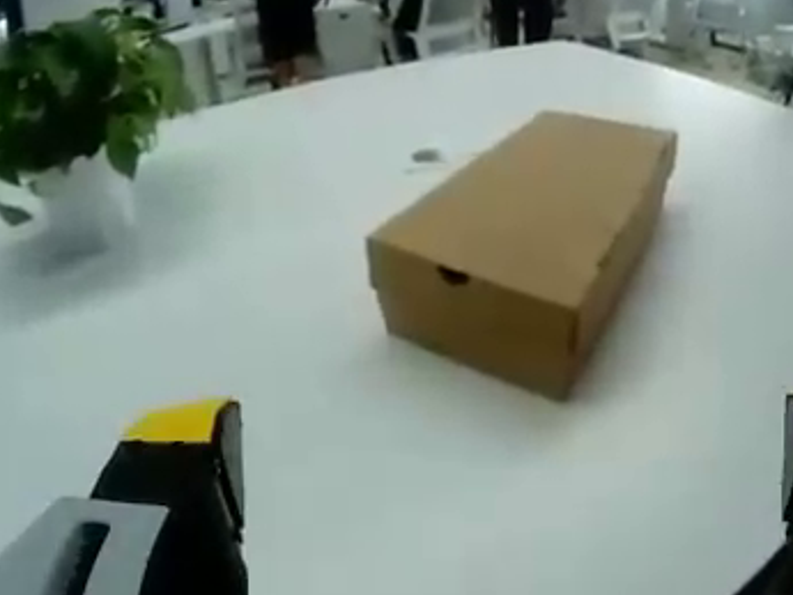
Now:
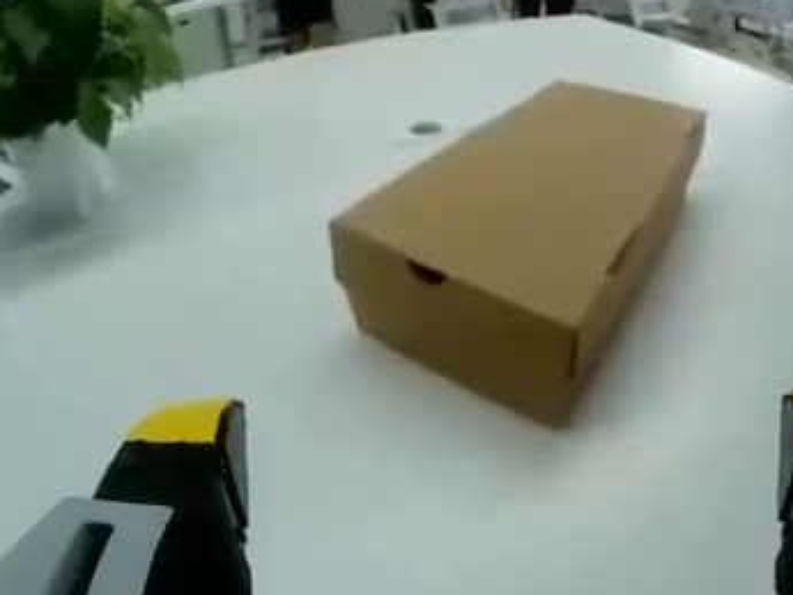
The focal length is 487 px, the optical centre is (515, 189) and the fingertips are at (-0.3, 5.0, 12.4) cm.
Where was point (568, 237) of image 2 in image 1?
[565, 241]
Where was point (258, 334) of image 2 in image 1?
[295, 340]
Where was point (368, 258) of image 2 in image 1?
[402, 266]
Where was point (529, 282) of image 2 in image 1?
[536, 275]
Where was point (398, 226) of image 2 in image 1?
[425, 238]
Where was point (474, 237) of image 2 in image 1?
[489, 244]
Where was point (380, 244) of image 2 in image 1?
[412, 254]
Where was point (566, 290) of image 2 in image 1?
[566, 280]
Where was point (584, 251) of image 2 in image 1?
[578, 249]
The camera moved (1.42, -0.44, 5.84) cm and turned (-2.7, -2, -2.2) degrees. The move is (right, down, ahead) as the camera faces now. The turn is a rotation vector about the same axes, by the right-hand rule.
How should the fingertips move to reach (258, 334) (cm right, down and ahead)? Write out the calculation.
Match in image 1: (295, 340)
Lens distortion: too large to triangulate
Depth ≈ 30.1 cm
Right of the camera ≈ -18.3 cm
Down from the camera ≈ 10.3 cm
From the fingertips = (right, down, depth) - fingertips = (-18.3, 10.3, 30.1) - (-0.3, 5.0, 12.4) = (-18.0, 5.3, 17.7) cm
Would closing now pinch that exact spot? no
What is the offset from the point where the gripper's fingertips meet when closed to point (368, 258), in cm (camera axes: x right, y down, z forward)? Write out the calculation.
Match in image 1: (402, 266)
Lens distortion: small
With the camera's turn undone = (402, 266) rotated by (2.7, 2, 2.2) degrees = (418, 238)
Disparity in x = 418 - 368 = 50 px
Pixels from centre = 418 - 515 = -97 px
Depth = (focal length · move right - pixels from centre · move ahead) / disparity = (487 · 1.42 - (-97) · 5.84) / 50 = (691.54 - (-566.48)) / 50 = 1258.02 / 50 = 25.2 cm
Right of the camera ≈ -7.9 cm
Down from the camera ≈ 3.7 cm
From the fingertips = (right, down, depth) - fingertips = (-7.9, 3.7, 25.2) - (-0.3, 5.0, 12.4) = (-7.6, -1.3, 12.8) cm
Would closing now pinch that exact spot? no
